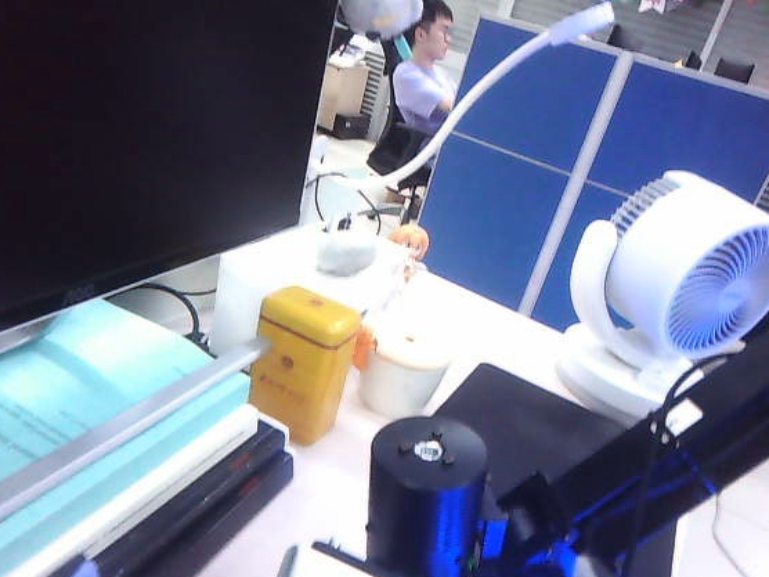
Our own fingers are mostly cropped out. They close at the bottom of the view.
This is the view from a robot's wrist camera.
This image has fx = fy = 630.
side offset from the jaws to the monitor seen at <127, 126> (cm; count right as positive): -15.5
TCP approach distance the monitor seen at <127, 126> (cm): 32.4
